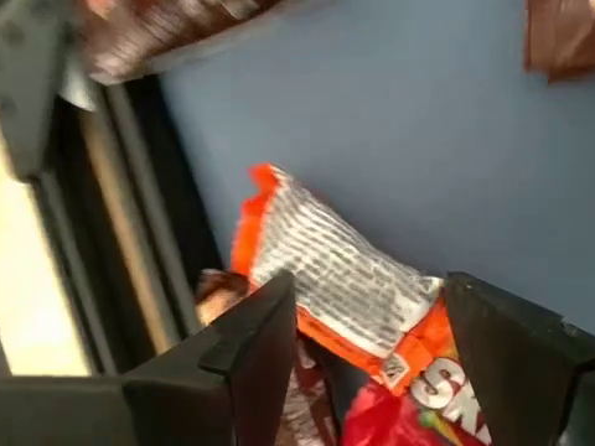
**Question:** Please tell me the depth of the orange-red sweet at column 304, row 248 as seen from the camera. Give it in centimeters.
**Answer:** about 10.8 cm

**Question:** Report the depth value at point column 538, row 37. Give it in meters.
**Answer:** about 0.085 m

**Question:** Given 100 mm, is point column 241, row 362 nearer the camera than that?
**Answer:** yep

